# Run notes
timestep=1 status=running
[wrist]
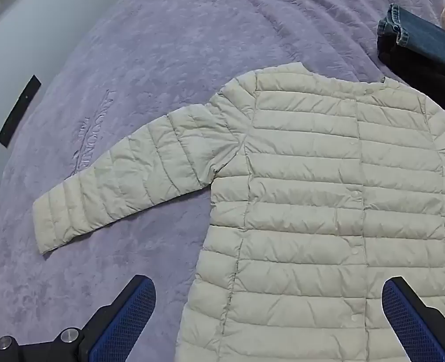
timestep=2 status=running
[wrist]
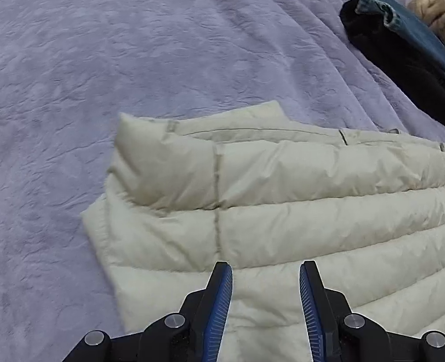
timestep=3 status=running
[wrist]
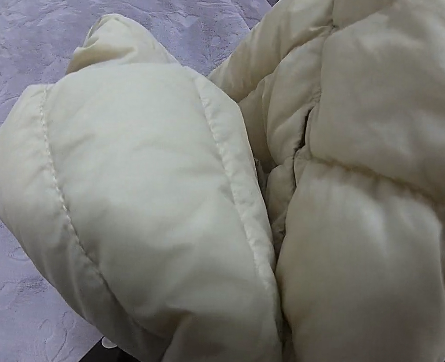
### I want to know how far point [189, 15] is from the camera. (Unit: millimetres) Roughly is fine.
277 millimetres.

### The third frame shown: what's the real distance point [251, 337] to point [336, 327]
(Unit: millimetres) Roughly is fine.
18 millimetres.

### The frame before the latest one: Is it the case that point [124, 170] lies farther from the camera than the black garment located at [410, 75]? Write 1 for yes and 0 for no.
0

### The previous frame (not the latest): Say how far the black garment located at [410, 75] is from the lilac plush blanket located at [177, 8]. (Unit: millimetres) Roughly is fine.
399 millimetres.

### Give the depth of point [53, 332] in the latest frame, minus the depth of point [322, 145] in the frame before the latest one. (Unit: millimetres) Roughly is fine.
-87 millimetres.

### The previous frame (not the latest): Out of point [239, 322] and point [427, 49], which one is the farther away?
Point [427, 49].

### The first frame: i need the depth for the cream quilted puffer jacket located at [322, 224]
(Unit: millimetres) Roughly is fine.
331 millimetres.

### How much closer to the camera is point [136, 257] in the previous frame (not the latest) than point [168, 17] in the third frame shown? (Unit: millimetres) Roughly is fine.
96 millimetres.

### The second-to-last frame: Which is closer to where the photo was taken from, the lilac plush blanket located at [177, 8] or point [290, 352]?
Point [290, 352].

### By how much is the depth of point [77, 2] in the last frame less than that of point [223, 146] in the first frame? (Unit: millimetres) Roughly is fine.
170 millimetres.

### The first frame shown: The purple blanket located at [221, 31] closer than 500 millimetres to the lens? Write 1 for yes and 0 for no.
0

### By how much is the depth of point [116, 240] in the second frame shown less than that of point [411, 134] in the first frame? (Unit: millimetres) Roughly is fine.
200 millimetres.

